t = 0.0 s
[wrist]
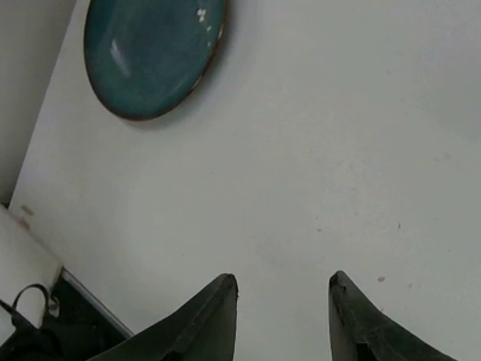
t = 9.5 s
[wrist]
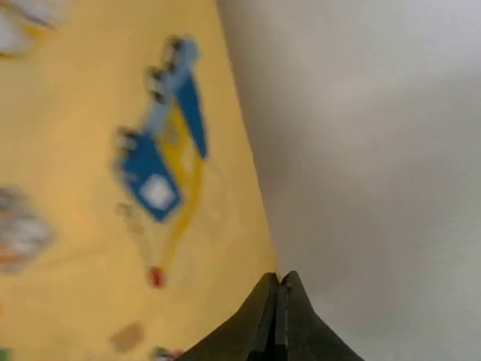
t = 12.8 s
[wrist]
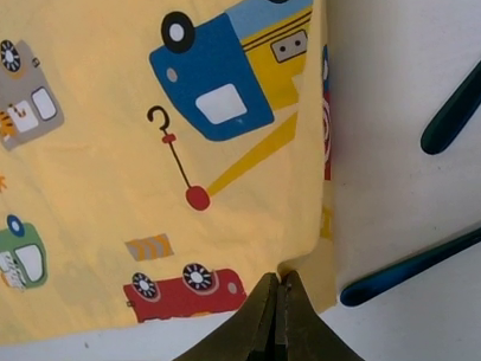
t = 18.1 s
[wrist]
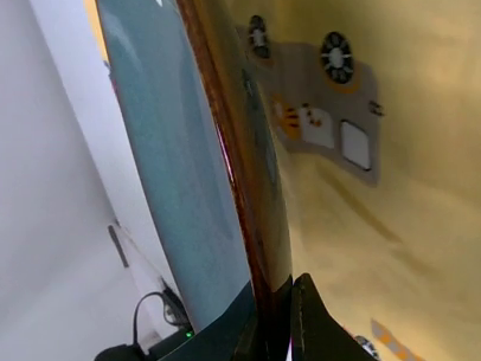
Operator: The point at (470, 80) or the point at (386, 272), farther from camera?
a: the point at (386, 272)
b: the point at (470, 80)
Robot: a: the point at (386, 272)
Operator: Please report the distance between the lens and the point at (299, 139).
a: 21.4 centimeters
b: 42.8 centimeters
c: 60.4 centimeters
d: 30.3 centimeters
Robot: a: 21.4 centimeters
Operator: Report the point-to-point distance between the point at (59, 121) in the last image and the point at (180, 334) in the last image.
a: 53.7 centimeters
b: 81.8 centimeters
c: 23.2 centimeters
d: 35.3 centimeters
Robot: d: 35.3 centimeters
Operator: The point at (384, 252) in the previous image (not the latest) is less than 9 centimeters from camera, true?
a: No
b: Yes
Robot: a: No
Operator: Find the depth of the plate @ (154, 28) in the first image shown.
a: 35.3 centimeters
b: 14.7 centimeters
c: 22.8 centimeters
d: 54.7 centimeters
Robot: d: 54.7 centimeters
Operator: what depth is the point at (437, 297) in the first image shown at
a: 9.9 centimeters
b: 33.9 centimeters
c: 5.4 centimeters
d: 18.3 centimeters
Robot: b: 33.9 centimeters
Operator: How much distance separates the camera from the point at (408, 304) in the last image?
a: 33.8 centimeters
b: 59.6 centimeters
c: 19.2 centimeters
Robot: c: 19.2 centimeters
